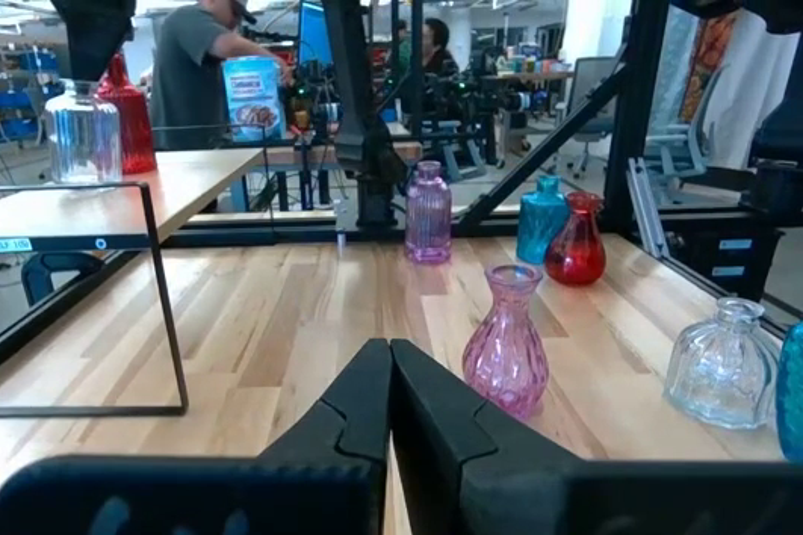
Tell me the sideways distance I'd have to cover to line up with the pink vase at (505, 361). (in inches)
3.8 in to the right

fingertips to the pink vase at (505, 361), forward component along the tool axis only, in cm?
Approximately 20.3 cm

